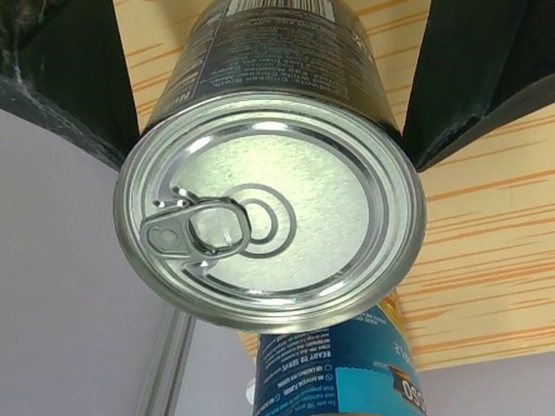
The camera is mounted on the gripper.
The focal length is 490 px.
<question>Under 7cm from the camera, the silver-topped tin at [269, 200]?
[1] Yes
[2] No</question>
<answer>[2]</answer>
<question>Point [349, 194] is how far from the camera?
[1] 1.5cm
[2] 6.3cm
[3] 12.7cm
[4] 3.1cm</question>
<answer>[3]</answer>
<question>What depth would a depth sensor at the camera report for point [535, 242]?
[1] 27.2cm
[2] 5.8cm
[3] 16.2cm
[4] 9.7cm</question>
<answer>[1]</answer>
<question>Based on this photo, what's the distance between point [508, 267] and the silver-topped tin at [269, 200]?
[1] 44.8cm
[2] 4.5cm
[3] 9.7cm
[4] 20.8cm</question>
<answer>[4]</answer>
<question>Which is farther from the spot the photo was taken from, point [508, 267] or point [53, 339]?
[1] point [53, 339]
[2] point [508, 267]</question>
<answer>[1]</answer>
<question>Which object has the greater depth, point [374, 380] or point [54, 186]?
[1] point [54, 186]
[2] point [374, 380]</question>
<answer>[1]</answer>
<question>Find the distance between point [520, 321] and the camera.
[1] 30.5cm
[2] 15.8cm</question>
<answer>[1]</answer>
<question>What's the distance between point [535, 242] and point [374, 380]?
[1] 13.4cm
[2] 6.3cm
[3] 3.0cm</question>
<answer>[1]</answer>
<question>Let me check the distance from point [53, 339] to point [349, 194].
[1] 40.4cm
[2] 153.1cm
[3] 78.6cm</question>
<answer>[1]</answer>
